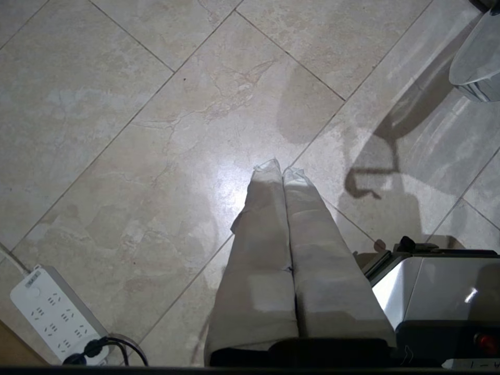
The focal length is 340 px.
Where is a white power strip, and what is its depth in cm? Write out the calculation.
Position in the image: (54, 312)
Endpoints: (26, 276), (84, 346)
Span in the image = √((84 - 26)² + (346 - 276)²) = 91 px
Real span ≈ 19.0 cm
Distance = focal length × real span / span in the image = 340 × 19.0 / 91 = 71.0 cm
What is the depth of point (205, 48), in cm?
77.0
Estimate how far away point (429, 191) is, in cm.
75.2
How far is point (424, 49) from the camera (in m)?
0.781
